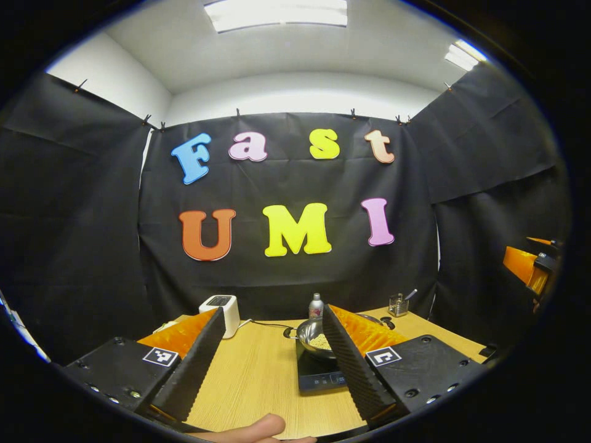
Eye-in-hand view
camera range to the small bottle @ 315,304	67.2 cm
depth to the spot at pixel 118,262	63.0 cm
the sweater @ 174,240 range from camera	No sweater in view
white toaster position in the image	232,316
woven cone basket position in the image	Can't see any woven cone basket
